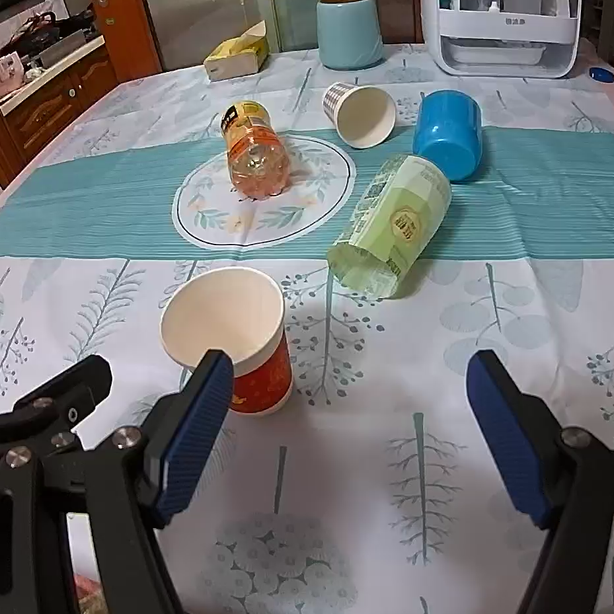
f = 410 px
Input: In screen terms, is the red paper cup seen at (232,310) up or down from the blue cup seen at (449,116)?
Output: down
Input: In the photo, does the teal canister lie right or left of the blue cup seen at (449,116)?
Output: left
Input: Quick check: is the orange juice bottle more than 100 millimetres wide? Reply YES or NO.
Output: NO
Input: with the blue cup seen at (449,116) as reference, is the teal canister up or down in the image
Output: up
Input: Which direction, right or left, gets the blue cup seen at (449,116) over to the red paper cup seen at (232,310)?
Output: left
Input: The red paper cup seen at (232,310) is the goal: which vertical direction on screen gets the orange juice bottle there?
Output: down
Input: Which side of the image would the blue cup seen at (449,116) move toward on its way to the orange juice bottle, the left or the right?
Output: left
